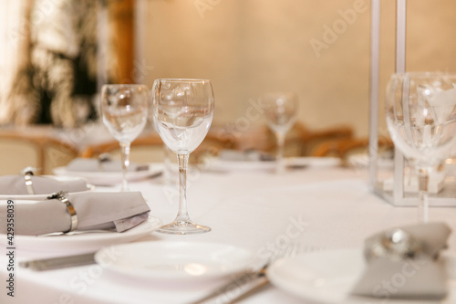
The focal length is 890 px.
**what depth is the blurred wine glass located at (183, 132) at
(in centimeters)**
110.0 cm

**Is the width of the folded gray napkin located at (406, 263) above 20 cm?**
no

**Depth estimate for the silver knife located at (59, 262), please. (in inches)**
36.5 in

